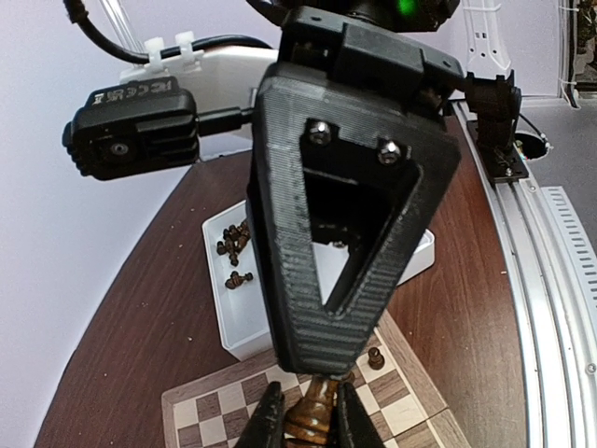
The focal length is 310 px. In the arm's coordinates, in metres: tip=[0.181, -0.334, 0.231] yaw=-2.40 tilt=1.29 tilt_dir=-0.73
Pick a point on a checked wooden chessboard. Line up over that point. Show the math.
Checked wooden chessboard: pixel (208, 411)
Going straight down, the gripper lands at: (310, 396)
Offset right in the image ≈ -0.181 m
Offset up in the image ≈ 0.056 m (measured parallel to the ground, though from here the point appears below the landing spot)
Image right, in the arm's axes = (cos(yaw), sin(yaw)) = (cos(-2.40), sin(-2.40)) = (-0.737, -0.675)
Image up, in the arm's axes = (-sin(yaw), cos(yaw)) = (0.675, -0.737)
Move = offset right × image right + offset up × image up = -0.181 × (-0.737, -0.675) + 0.056 × (0.675, -0.737) = (0.171, 0.081) m
Goal = tip + move = (0.181, -0.334) + (0.171, 0.081) = (0.352, -0.253) m
Distance to move = √(0.171² + 0.081²) = 0.189 m
Lined up before moving (within 0.02 m)? 0.189 ≥ 0.02, so no
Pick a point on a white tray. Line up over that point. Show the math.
White tray: pixel (241, 324)
Going straight down, the gripper lands at: (310, 396)
Offset right in the image ≈ -0.166 m
Offset up in the image ≈ 0.180 m
Image right, in the arm's axes = (cos(yaw), sin(yaw)) = (cos(-2.40), sin(-2.40)) = (-0.737, -0.675)
Image up, in the arm's axes = (-sin(yaw), cos(yaw)) = (0.675, -0.737)
Move = offset right × image right + offset up × image up = -0.166 × (-0.737, -0.675) + 0.180 × (0.675, -0.737) = (0.244, -0.021) m
Goal = tip + move = (0.181, -0.334) + (0.244, -0.021) = (0.425, -0.355) m
Distance to move = √(0.244² + (-0.021)²) = 0.245 m
Lined up before moving (within 0.02 m)? 0.245 ≥ 0.02, so no
